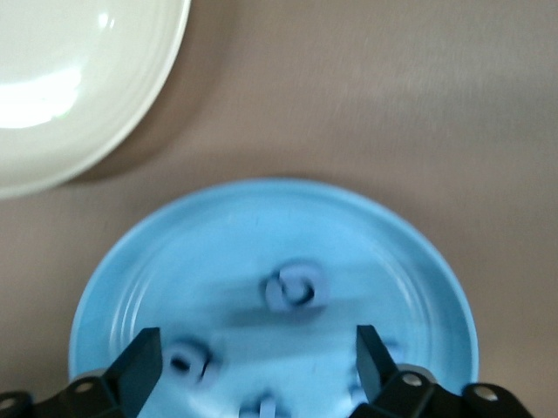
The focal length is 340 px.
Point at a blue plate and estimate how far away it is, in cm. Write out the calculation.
Location: (174, 262)
Edge pixels: (81, 298), (466, 298)
Apparent size = 466 - 81 = 385 px
True size ≈ 18.0 cm
Depth = focal length * true size / apparent size = 340 * 18.0 / 385 = 15.9 cm
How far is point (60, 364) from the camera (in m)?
0.195
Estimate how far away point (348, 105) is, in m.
0.164
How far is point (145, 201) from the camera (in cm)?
17.5
